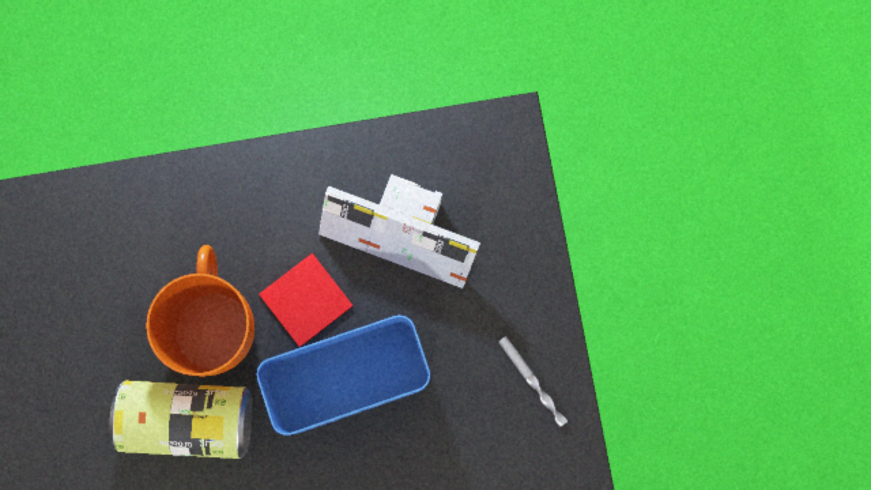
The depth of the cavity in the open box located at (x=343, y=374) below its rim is 61 mm.
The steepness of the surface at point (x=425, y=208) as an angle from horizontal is 1°.
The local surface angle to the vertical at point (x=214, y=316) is 90°.
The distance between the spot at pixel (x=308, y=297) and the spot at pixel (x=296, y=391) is 92 mm.
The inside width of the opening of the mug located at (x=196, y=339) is 87 mm.
